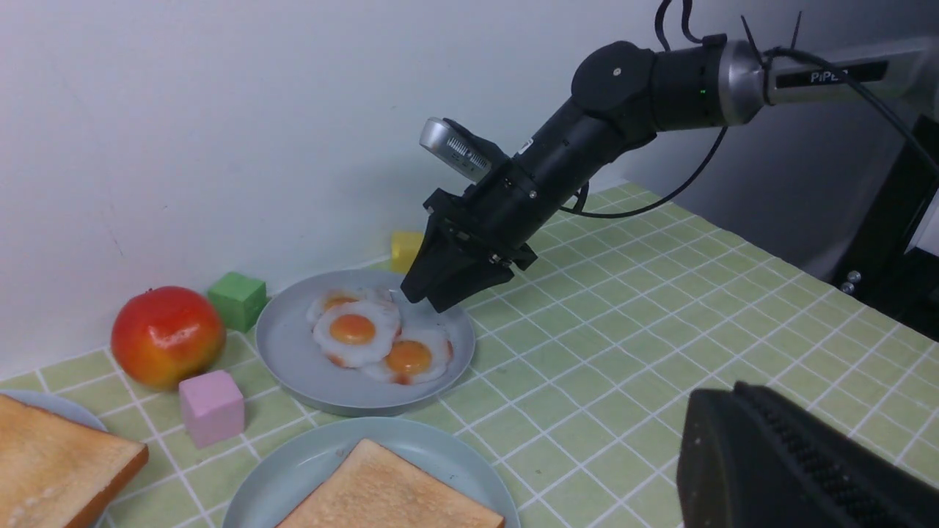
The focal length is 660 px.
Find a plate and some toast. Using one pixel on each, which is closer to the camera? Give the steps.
Plate: at (334, 389), depth ≈ 54.3 cm
Toast: at (73, 463), depth ≈ 39.6 cm
Comparison: 39.6 < 54.3
Closer: toast
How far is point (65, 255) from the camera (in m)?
0.495
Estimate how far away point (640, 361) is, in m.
0.637
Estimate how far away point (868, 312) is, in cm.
77.4
